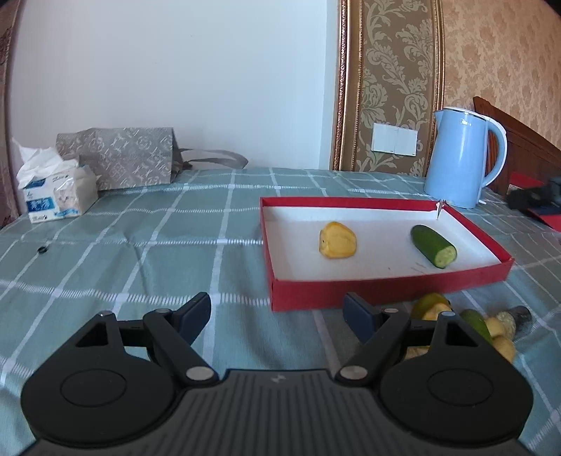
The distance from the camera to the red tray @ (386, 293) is 21 centimetres.
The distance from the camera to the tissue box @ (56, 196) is 33 centimetres.
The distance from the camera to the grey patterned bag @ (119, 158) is 45 centimetres.
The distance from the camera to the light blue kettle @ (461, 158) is 48 centimetres.
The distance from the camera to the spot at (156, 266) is 26 centimetres.
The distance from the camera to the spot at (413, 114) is 71 centimetres.
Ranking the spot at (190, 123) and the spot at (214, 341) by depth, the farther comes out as the spot at (190, 123).
